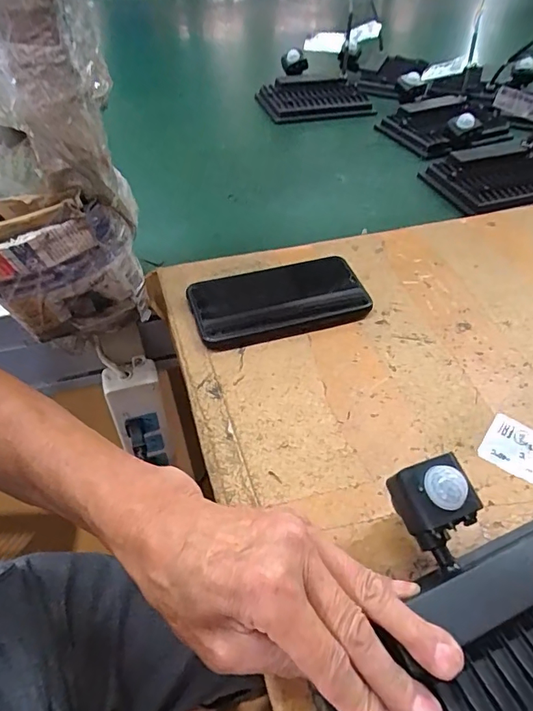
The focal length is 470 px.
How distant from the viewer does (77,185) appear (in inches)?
13.81

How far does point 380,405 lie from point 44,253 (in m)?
0.28

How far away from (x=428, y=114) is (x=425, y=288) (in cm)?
55.6

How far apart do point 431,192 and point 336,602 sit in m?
0.60

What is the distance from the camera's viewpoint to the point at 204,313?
0.41 meters

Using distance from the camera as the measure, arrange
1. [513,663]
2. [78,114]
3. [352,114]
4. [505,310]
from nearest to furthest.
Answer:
[513,663]
[78,114]
[505,310]
[352,114]

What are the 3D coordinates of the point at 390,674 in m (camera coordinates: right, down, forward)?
(0.055, 0.142, 0.208)

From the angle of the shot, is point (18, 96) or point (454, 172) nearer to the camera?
point (18, 96)

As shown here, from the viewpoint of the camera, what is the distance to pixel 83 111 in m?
0.32

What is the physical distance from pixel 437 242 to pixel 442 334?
139 millimetres

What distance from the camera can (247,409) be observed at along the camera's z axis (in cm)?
35.4

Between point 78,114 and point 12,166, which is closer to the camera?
point 78,114

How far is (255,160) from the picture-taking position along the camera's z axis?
101.0 cm

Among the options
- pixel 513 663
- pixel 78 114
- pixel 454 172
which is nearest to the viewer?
pixel 513 663

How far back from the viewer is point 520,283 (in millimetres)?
457

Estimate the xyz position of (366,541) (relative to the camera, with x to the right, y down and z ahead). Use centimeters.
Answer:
(6.2, 11.5, 28.9)

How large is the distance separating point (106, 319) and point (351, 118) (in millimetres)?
661

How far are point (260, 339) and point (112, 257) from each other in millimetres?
139

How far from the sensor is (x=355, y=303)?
0.42 metres

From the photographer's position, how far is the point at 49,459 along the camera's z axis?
28.3 cm

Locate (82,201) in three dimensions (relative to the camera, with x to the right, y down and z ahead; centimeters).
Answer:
(-13.9, -11.7, 35.6)

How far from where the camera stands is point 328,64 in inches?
40.07

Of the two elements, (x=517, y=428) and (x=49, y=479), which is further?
(x=49, y=479)
